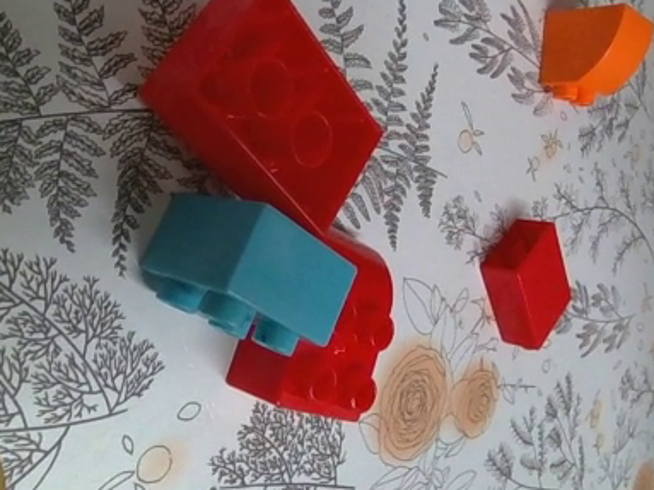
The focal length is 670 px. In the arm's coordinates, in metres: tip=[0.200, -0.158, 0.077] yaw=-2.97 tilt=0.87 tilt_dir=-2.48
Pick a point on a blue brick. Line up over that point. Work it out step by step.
Blue brick: at (251, 274)
Where the gripper would land: (100, 357)
Error right in the picture ≈ 0.015 m
Error up in the picture ≈ 0.020 m
Picture right, in the arm's axes = (cos(yaw), sin(yaw)) = (cos(-2.97), sin(-2.97)) = (-0.985, -0.171)
Picture up, in the arm's axes = (-sin(yaw), cos(yaw)) = (0.171, -0.985)
Move = error right × picture right + error up × picture up = 0.015 × (-0.985, -0.171) + 0.020 × (0.171, -0.985) = (-0.011, -0.022) m
New position = tip + move = (0.200, -0.158) + (-0.011, -0.022) = (0.189, -0.180) m
Length of the move = √((-0.011)² + (-0.022)²) = 0.025 m
Lined up before the move (within 0.02 m)? 0.025 ≥ 0.02, so no
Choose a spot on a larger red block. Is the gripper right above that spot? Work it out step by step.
Larger red block: at (260, 115)
Where the gripper would land: (100, 357)
Error right in the picture ≈ 0.025 m
Error up in the picture ≈ 0.049 m
Picture right, in the arm's axes = (cos(yaw), sin(yaw)) = (cos(-2.97), sin(-2.97)) = (-0.985, -0.171)
Picture up, in the arm's axes = (-sin(yaw), cos(yaw)) = (0.171, -0.985)
Move = error right × picture right + error up × picture up = 0.025 × (-0.985, -0.171) + 0.049 × (0.171, -0.985) = (-0.016, -0.053) m
New position = tip + move = (0.200, -0.158) + (-0.016, -0.053) = (0.184, -0.211) m
Length of the move = √((-0.016)² + (-0.053)²) = 0.055 m
Lined up (within 0.02 m)? 0.055 ≥ 0.02, so no
